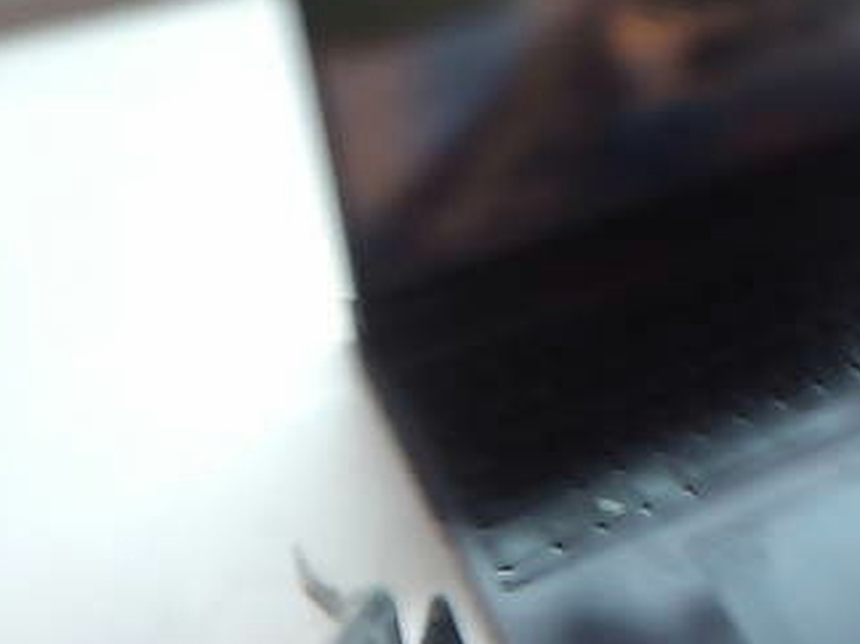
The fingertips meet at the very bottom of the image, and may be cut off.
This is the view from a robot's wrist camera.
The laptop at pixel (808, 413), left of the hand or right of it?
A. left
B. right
B
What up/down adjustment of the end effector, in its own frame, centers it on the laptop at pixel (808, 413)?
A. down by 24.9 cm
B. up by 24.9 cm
A
